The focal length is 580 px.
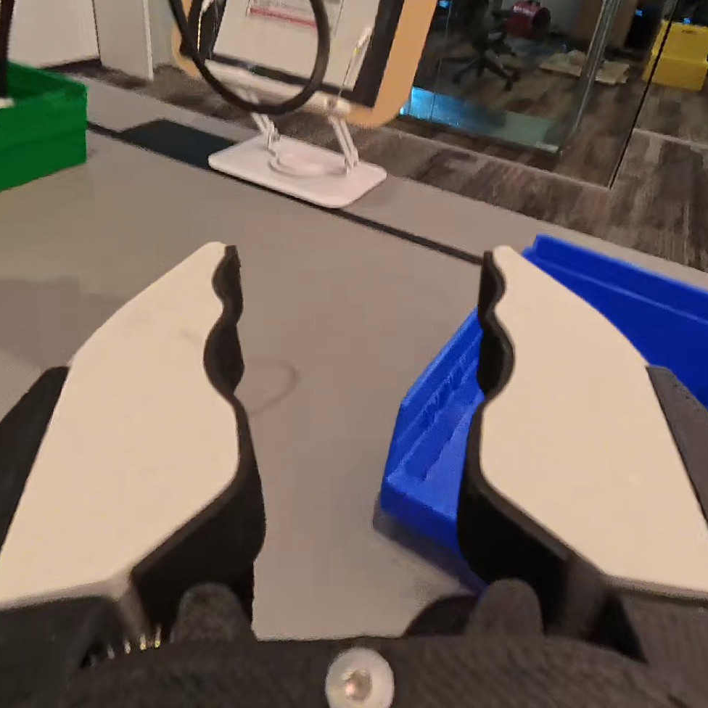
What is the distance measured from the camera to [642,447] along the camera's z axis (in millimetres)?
79

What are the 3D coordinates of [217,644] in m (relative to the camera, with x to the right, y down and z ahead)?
(-0.012, 0.025, 0.058)

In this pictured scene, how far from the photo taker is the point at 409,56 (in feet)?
2.012

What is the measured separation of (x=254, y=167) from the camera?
801mm

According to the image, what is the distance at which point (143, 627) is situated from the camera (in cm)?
7.1

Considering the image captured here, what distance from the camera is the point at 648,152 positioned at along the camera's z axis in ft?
11.022

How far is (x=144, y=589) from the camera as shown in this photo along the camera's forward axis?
0.224 feet

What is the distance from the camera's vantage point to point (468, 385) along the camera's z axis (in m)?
0.461

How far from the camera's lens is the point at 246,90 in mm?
688

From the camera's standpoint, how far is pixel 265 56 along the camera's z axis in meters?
0.675
